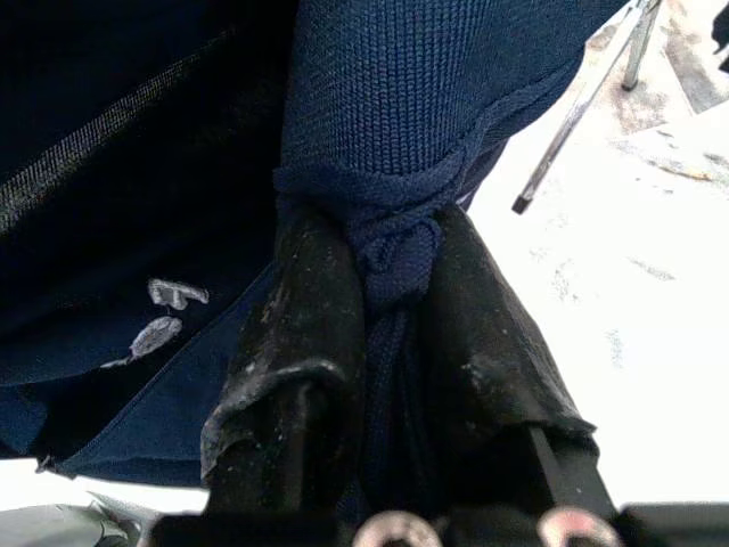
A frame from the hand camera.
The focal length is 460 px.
Guess how far point column 621, row 345 is from the lens. 72.9 centimetres
Is the camera more than 42 centimetres away from point column 647, row 52? yes
Let me know the depth of point column 410, row 172. 6.5 centimetres
Which object, point column 327, row 33 or point column 725, row 160, has more distance to the camera? point column 725, row 160
